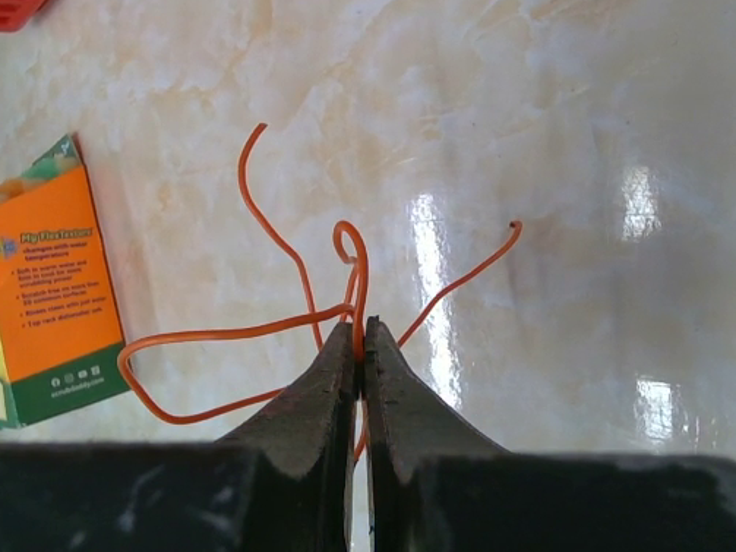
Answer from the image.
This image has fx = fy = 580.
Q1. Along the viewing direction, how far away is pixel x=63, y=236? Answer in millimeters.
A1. 329 millimeters

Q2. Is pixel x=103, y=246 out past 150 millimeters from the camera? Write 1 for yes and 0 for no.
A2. 1

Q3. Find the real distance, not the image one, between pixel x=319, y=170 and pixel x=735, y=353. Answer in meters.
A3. 0.16 meters

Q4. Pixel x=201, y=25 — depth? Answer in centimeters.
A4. 26 centimeters

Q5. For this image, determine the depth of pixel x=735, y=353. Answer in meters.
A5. 0.15 meters

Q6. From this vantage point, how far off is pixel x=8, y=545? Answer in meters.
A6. 0.03 meters

